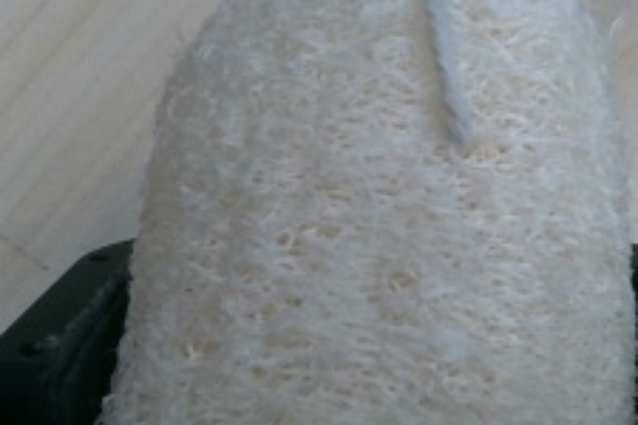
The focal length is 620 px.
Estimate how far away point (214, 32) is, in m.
0.07
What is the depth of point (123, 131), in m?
0.13
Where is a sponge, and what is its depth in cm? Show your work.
Location: (387, 182)
Edges: (131, 262), (628, 262)
Size in the image = 628 − 131 = 497 px
Actual size ≈ 5.3 cm
Distance from the camera = focal length × actual size ÷ size in the image = 620 × 5.3 ÷ 497 = 6.6 cm
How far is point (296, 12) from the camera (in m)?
0.07
